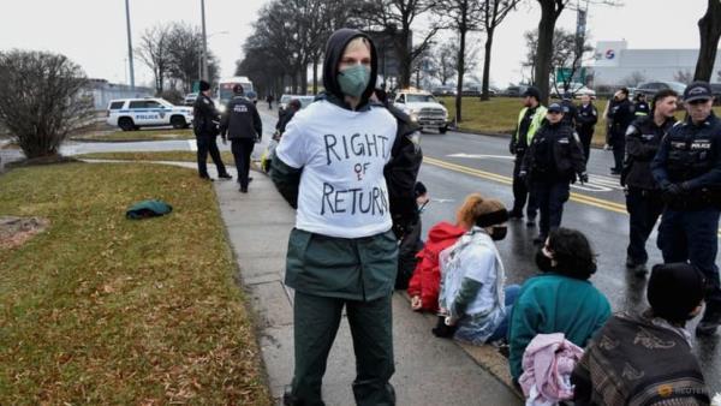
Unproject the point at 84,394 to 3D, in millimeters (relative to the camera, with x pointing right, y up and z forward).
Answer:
(-1480, -1028, 3260)

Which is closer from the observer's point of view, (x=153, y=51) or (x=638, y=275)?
(x=638, y=275)

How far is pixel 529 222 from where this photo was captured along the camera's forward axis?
27.2 ft

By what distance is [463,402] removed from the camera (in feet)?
10.8

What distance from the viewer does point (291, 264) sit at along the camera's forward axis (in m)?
2.60

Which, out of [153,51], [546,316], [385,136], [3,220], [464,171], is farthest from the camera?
[153,51]

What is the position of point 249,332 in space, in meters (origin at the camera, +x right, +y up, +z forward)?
(-0.76, -0.88, 4.14)

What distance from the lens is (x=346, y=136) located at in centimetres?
252

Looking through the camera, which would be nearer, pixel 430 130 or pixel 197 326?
pixel 197 326

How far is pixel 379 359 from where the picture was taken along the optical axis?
109 inches

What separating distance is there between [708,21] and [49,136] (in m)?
24.2

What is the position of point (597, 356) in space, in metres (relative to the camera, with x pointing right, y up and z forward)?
(0.96, -0.62, 2.46)

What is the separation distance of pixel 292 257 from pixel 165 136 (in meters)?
24.3

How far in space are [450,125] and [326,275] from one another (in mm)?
30722

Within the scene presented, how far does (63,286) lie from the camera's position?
517 cm

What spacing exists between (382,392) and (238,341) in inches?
56.5

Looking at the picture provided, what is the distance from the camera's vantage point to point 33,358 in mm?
3717

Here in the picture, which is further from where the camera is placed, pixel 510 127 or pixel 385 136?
pixel 510 127

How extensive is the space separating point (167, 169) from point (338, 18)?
52.3 meters

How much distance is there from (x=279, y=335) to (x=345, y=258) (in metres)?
1.87

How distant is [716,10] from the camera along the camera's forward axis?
78.0ft

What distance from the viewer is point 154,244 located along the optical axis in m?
6.51

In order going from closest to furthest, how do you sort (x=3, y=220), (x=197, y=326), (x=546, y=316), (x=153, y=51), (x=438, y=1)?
(x=546, y=316) → (x=197, y=326) → (x=3, y=220) → (x=438, y=1) → (x=153, y=51)
